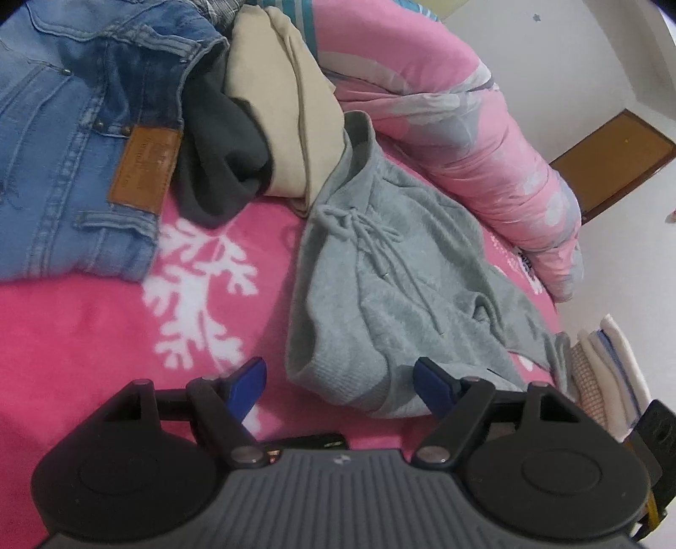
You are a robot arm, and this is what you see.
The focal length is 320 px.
Q: Tell me how far into the scene the rolled pink quilt @ x=456, y=110 sits, measured from the camera.
1: 44.4 cm
2: 27.4 cm
A: 1
Q: Tell me how far into the scene the dark grey garment @ x=216, y=169 sits, measured from the camera.
1: 36.6 cm
2: 17.9 cm
3: 74.6 cm
A: 2
Q: Tell me how far into the scene the pink bed cover @ x=85, y=330 sits, measured from the camera.
1: 11.4 cm
2: 3.1 cm
3: 6.0 cm
A: 1
Q: Tell me how far into the scene the spot at x=494, y=168 sits, measured from the camera.
1: 35.2 cm
2: 55.0 cm
3: 22.6 cm
4: 85.7 cm
A: 2
